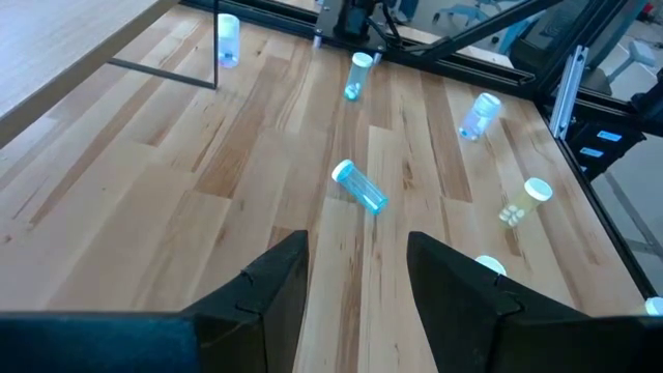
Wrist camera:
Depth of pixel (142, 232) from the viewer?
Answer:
The camera is 28.1 cm from pixel (142, 232).
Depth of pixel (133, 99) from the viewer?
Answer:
The camera is 38.1 cm from pixel (133, 99).
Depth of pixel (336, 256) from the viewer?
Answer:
The camera is 30.9 cm from pixel (336, 256).
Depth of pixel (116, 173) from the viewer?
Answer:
The camera is 31.2 cm from pixel (116, 173).
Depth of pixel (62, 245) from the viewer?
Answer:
The camera is 25.8 cm from pixel (62, 245).
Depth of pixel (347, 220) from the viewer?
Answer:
The camera is 33.9 cm from pixel (347, 220).
